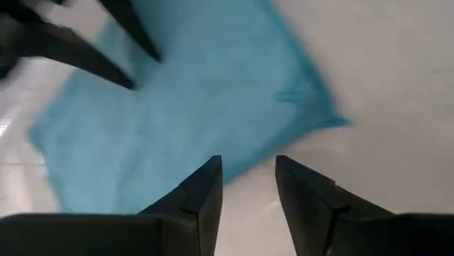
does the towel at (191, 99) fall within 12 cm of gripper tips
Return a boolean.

true

